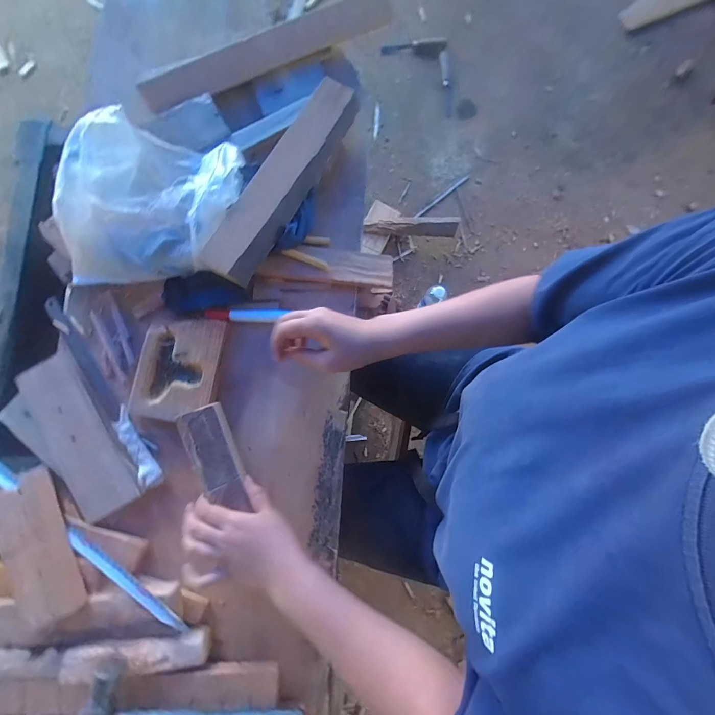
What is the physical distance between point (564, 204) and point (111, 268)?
1544mm

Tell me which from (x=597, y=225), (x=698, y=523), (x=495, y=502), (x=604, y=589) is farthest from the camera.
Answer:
(x=597, y=225)

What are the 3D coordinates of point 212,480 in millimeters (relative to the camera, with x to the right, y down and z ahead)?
(-180, 152, 413)

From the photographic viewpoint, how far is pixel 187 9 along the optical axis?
0.552 metres

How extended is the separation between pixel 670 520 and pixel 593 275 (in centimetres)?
23.2

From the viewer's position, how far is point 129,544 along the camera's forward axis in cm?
43.1

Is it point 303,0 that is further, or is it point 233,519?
point 303,0

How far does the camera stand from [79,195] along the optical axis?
446 millimetres

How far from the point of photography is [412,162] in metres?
1.281

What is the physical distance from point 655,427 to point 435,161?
4.558ft

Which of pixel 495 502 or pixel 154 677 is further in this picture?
pixel 154 677

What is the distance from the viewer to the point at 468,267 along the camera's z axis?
125.4cm

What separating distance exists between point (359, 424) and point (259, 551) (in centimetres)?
77.0

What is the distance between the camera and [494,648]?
216mm

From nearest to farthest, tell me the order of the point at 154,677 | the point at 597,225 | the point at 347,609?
the point at 347,609 < the point at 154,677 < the point at 597,225

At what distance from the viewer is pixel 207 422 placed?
1.361 ft

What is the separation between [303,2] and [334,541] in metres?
1.946

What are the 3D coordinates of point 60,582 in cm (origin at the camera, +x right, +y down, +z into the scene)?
(-35.3, 26.8, 39.7)

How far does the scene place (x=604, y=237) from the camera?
1.356 meters

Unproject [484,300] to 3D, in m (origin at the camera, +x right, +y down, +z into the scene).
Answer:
(0.157, -0.070, 0.412)

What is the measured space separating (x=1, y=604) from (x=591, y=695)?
627mm

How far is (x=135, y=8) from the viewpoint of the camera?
0.593m

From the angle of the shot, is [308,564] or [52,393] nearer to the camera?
[308,564]
